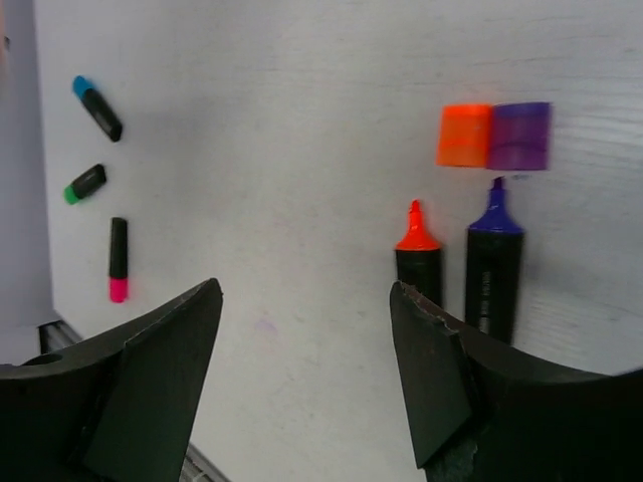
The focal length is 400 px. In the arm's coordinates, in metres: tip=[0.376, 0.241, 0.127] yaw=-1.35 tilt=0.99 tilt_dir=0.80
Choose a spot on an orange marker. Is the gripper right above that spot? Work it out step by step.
Orange marker: at (418, 251)
Where the gripper would land: (416, 263)
Error right in the picture ≈ 0.002 m
Error up in the picture ≈ 0.007 m
Picture right, in the arm's axes = (cos(yaw), sin(yaw)) = (cos(-1.35), sin(-1.35)) = (0.219, -0.976)
Picture up, in the arm's axes = (-sin(yaw), cos(yaw)) = (0.976, 0.219)
Move = error right × picture right + error up × picture up = 0.002 × (0.219, -0.976) + 0.007 × (0.976, 0.219) = (0.007, 0.000) m
New position = tip + move = (0.376, 0.241) + (0.007, 0.000) = (0.383, 0.241) m
Distance to move = √(0.007² + 0.000²) = 0.007 m
Lined up (within 0.02 m)? 0.007 < 0.02, so yes
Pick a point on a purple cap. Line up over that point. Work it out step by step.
Purple cap: at (518, 148)
Where the gripper would land: (416, 263)
Error right in the picture ≈ 0.050 m
Error up in the picture ≈ 0.058 m
Picture right, in the arm's axes = (cos(yaw), sin(yaw)) = (cos(-1.35), sin(-1.35)) = (0.219, -0.976)
Picture up, in the arm's axes = (-sin(yaw), cos(yaw)) = (0.976, 0.219)
Move = error right × picture right + error up × picture up = 0.050 × (0.219, -0.976) + 0.058 × (0.976, 0.219) = (0.068, -0.036) m
New position = tip + move = (0.376, 0.241) + (0.068, -0.036) = (0.444, 0.205) m
Distance to move = √(0.068² + (-0.036)²) = 0.077 m
Lined up already (within 0.02 m)? 0.077 ≥ 0.02, so no
